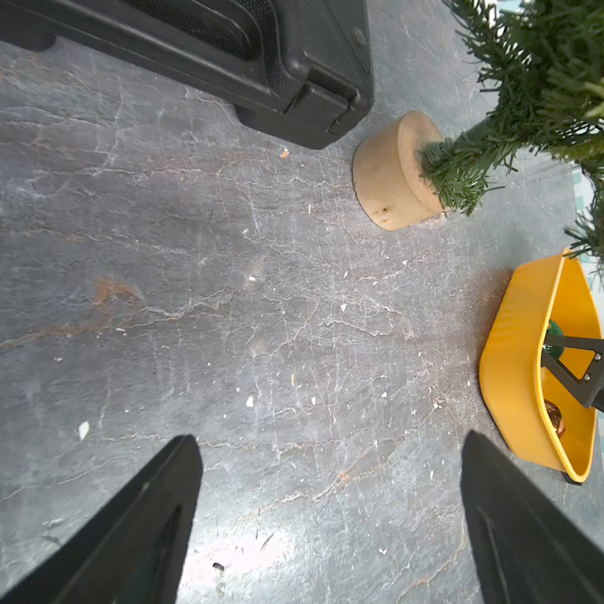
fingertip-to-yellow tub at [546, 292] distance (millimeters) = 391
